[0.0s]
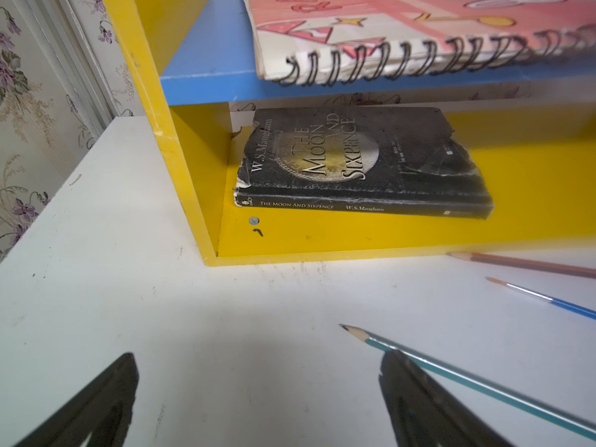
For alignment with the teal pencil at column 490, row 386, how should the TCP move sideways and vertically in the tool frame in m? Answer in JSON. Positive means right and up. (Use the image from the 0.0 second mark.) {"right_m": 0.136, "up_m": -0.062}
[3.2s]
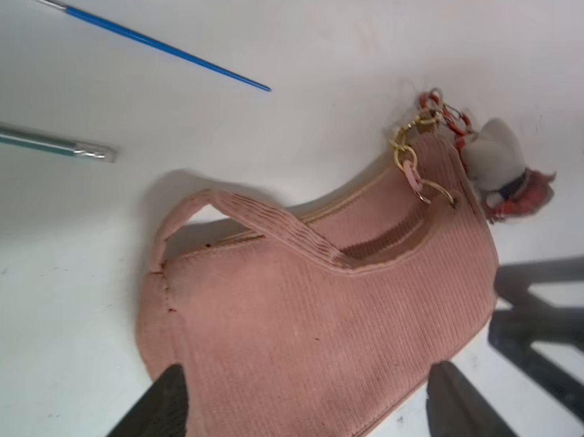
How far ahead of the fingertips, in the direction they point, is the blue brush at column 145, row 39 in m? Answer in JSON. {"value_m": 0.178}
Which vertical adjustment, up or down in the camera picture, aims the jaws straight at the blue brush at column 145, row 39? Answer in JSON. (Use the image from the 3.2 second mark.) {"value": "up"}
